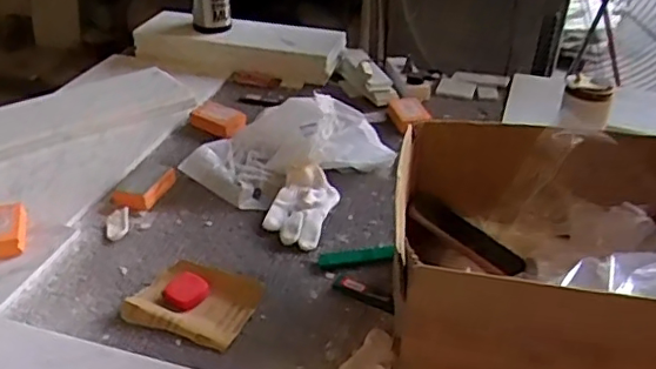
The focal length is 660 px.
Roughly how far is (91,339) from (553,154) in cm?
61.0

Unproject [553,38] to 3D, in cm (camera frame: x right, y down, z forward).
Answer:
(48.0, -31.2, 141.8)

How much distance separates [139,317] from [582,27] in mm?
1904

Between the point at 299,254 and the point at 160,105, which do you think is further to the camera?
the point at 160,105

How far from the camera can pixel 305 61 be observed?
4.557 ft

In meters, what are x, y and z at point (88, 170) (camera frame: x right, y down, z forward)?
(-0.398, -0.022, 1.106)

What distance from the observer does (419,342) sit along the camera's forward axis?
66.3 cm

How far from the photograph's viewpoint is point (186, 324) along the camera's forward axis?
82.9 centimetres

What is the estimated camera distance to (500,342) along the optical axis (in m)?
0.640

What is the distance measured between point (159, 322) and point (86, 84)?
2.114 feet

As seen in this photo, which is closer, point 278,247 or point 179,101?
point 278,247

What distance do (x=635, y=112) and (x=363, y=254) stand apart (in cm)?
68.9

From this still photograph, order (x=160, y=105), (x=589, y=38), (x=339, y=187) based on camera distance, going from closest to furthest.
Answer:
(x=339, y=187) < (x=160, y=105) < (x=589, y=38)

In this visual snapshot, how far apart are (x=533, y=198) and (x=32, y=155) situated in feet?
2.813

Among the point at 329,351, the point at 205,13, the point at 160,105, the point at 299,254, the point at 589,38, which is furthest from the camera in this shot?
the point at 589,38

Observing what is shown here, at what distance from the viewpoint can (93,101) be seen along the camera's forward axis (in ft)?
4.145

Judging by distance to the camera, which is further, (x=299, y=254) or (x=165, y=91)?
(x=165, y=91)

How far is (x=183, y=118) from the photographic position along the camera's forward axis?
1.247 meters

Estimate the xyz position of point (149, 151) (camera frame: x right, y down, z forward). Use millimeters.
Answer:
(-320, -60, 1195)

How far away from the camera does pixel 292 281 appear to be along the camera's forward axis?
2.973 feet

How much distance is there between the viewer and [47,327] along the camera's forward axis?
0.831 meters

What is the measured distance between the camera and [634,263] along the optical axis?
2.382ft

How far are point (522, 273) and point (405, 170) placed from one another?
0.671 feet
